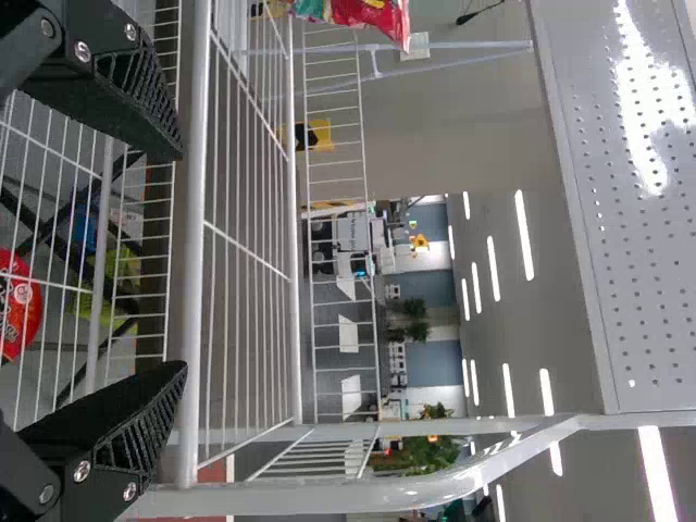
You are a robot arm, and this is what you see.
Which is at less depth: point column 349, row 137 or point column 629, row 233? point column 629, row 233
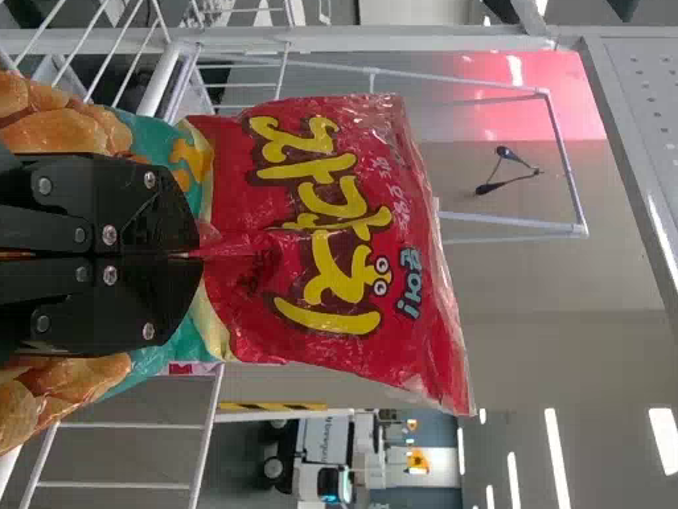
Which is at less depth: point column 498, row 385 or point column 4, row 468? point column 4, row 468
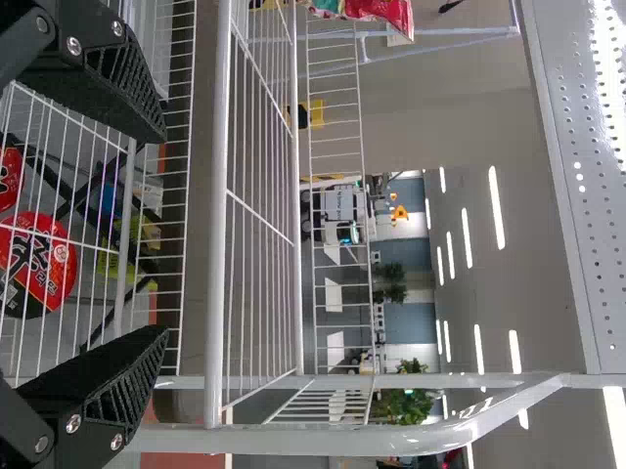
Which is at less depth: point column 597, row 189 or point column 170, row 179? point column 597, row 189
